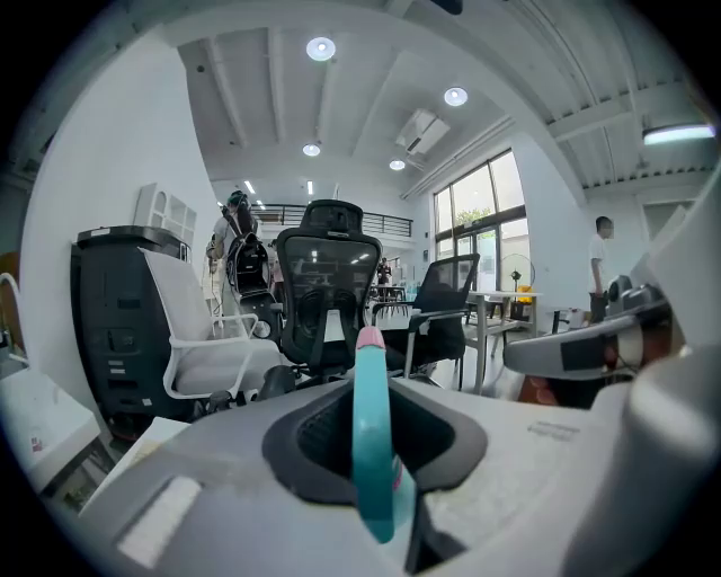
Prompt: What's the range from the camera to the spot at pixel (377, 311)?
Response: 1.19m

Prompt: Find the depth of the spot at pixel (460, 228).
Response: 4.42m

Prompt: What distance is the spot at pixel (272, 348) from the camera at?
Response: 0.76m

Prompt: depth from camera for the spot at pixel (470, 220)
Response: 4.09m

